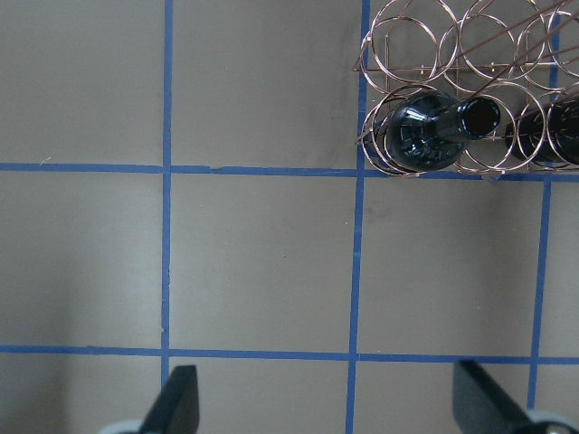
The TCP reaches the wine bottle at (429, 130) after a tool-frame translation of 0.098 m to the right, 0.111 m up and 0.186 m forward.
